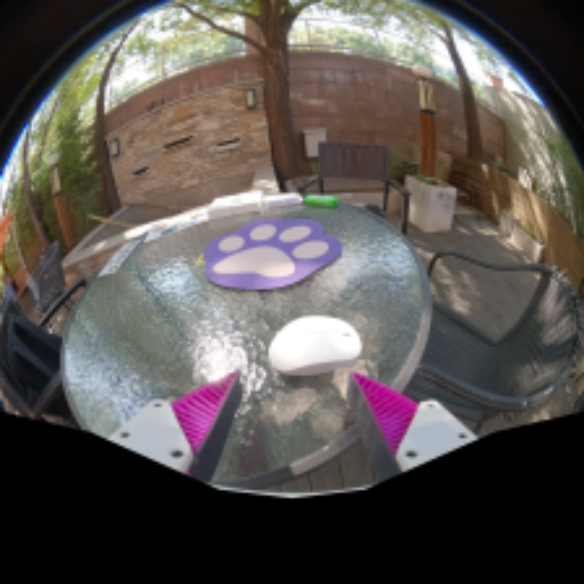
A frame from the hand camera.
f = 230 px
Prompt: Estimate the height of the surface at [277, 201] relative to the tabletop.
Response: 0.6 in.

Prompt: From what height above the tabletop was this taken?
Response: 8.4 in.

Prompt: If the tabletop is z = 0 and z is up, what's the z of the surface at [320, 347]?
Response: 0.9 in.

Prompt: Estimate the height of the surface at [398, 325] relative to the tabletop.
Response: 0.0 in.

